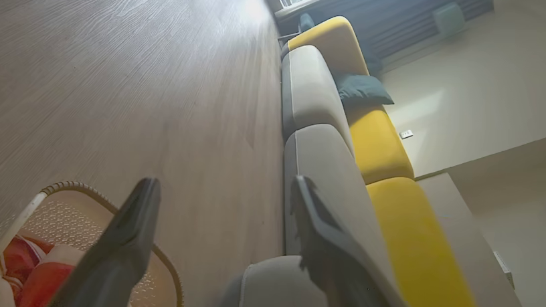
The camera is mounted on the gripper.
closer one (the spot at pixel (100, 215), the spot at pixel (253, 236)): spot at pixel (100, 215)
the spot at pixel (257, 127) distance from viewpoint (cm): 166
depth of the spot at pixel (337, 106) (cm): 216
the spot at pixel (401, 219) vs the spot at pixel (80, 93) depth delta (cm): 119
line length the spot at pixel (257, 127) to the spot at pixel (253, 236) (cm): 64
